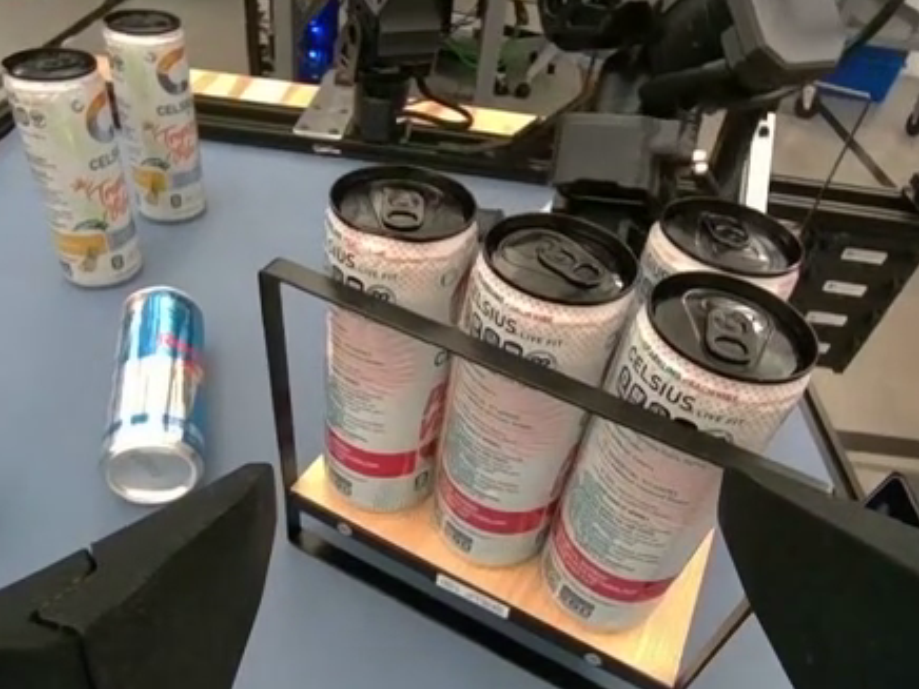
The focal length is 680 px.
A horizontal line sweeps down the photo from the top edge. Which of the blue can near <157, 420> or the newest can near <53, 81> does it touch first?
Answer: The newest can
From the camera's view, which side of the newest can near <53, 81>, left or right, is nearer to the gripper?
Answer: Right
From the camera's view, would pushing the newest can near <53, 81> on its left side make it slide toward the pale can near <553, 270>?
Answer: Yes
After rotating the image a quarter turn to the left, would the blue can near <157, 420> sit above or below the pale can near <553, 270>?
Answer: Below
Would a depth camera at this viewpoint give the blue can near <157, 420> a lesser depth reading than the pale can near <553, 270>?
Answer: No
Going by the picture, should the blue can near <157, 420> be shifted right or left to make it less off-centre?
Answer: Right
